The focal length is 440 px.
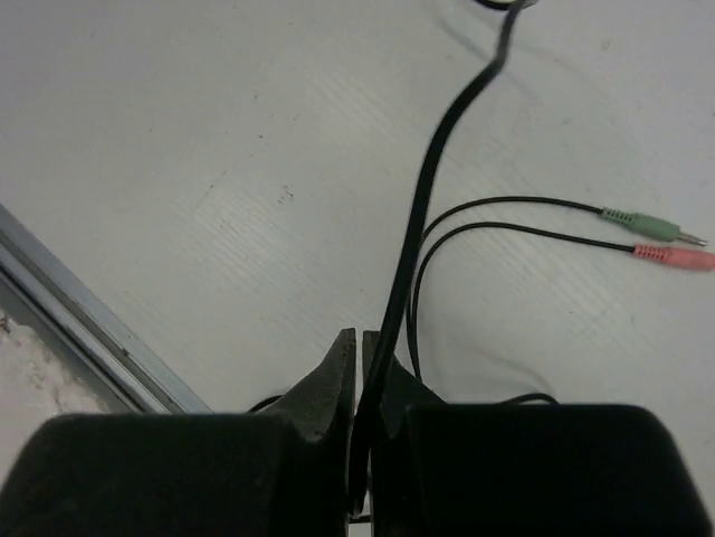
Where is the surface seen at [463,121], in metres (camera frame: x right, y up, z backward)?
(0.050, 0.075, -0.218)

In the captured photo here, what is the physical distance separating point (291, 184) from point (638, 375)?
195 millimetres

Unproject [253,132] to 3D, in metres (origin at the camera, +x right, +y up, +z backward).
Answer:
(-0.059, 0.074, -0.235)

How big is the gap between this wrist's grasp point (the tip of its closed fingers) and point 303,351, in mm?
88

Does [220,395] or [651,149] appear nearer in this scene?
[651,149]

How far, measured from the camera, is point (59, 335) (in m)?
0.250

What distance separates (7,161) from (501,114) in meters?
0.282

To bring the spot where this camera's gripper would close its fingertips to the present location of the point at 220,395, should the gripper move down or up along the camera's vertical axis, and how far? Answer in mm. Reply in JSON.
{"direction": "down", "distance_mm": 43}

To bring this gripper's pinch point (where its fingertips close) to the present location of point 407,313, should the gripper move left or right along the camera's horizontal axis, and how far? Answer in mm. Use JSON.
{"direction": "right", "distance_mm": 24}

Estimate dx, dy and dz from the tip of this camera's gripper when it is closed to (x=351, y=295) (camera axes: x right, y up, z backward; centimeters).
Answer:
(-0.4, 1.1, -7.7)

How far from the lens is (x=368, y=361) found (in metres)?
0.114

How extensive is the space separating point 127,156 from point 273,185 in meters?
0.088

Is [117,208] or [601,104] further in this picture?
[117,208]

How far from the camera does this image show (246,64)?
235mm

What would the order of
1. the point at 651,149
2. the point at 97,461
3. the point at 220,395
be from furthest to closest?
1. the point at 220,395
2. the point at 651,149
3. the point at 97,461

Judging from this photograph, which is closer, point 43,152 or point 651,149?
point 651,149

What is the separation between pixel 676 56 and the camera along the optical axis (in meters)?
0.204

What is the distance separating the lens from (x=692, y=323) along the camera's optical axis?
0.202 m

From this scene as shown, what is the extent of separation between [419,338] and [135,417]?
193 mm

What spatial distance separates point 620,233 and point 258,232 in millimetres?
180

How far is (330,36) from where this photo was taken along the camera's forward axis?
229 millimetres

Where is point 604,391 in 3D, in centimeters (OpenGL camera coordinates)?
(11.5, -5.7, -20.7)

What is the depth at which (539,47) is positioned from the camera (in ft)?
0.699

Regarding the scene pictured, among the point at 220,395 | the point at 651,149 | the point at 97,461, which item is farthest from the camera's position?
the point at 220,395

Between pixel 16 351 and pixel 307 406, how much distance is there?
25.2 cm

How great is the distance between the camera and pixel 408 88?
22.2cm

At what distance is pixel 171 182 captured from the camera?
24.1 cm
